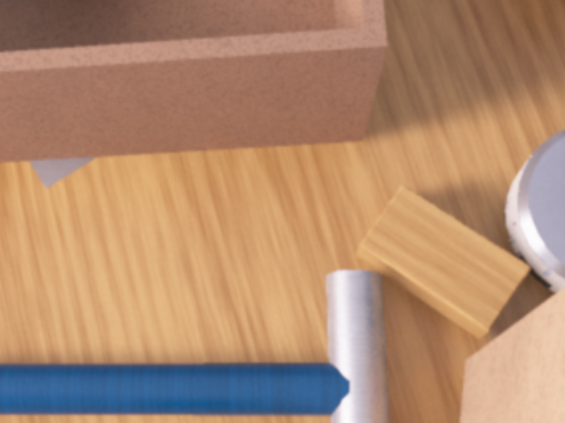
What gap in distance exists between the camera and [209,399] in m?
0.50

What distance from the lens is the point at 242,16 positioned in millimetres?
572

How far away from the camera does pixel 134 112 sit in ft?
1.62

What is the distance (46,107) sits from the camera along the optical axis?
0.48 meters

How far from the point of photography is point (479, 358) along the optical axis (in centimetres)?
49.0
